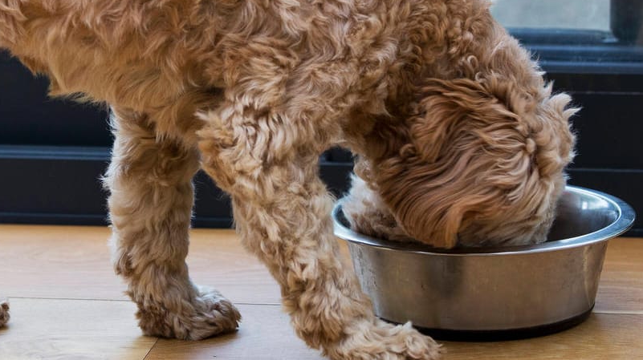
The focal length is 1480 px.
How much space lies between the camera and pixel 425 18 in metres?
3.01

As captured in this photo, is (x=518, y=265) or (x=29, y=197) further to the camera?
(x=29, y=197)

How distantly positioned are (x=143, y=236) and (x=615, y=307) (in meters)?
1.09

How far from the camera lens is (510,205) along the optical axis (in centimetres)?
300

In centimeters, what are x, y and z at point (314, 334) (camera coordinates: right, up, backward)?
(-2, -31, -299)

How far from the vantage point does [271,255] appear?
2.93 metres

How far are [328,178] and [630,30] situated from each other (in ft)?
2.94

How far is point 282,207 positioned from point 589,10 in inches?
58.7

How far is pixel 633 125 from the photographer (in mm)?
3964

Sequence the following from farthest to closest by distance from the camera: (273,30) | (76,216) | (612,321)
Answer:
(76,216) → (612,321) → (273,30)

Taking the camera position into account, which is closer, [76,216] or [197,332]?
[197,332]

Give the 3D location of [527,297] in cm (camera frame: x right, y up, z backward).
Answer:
(43, -25, -320)

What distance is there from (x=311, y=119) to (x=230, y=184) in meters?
0.21

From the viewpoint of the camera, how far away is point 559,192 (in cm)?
314

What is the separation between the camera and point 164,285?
3.27 meters

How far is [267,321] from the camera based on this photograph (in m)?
3.41

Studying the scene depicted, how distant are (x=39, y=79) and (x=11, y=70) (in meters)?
0.08

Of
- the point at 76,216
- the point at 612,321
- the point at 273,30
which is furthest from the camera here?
the point at 76,216

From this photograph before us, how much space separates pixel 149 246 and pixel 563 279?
0.89 meters

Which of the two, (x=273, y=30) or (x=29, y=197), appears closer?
(x=273, y=30)

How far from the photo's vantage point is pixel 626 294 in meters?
3.56

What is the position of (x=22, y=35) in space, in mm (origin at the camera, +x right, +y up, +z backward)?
(-593, 285, -2898)

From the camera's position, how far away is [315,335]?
2.99 meters
